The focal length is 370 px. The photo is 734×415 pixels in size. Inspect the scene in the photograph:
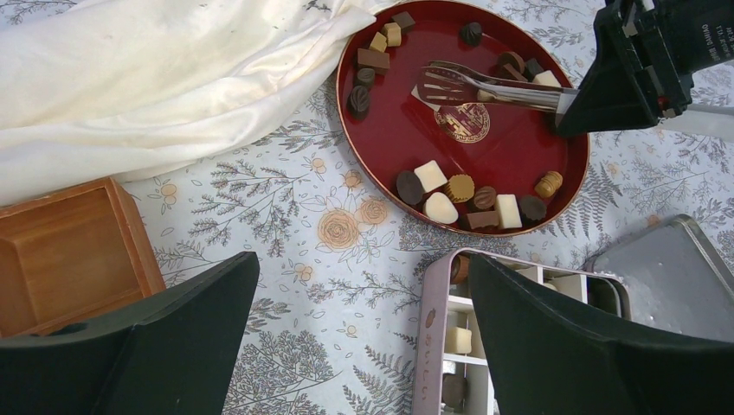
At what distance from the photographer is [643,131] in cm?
49.6

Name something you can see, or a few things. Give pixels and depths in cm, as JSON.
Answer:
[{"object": "desk", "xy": [286, 234], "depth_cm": 34.3}, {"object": "cream cloth", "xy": [157, 78], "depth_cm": 33.1}, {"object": "divided box", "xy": [429, 328], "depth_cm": 31.8}, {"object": "red tray", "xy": [389, 139], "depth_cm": 39.7}]

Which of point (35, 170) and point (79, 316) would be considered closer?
point (35, 170)

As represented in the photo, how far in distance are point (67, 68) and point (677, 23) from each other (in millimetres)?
449

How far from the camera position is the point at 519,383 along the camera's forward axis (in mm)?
100

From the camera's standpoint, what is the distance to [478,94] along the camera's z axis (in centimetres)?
38.5

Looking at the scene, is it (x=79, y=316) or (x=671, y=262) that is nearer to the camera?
(x=79, y=316)

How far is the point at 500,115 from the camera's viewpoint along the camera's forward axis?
443mm

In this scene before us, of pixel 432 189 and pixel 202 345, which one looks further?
pixel 432 189

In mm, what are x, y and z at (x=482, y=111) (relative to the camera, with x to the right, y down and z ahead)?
(134, -119, 438)

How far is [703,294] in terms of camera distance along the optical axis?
427mm

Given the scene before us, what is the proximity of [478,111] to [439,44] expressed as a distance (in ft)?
0.328

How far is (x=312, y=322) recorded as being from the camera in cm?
32.3

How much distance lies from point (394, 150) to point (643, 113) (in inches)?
8.53

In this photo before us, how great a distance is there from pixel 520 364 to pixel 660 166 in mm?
524

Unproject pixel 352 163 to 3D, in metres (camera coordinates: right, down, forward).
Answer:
(-0.017, -0.049, 0.381)

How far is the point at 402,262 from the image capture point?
359 mm

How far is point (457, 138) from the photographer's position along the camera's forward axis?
16.42 inches
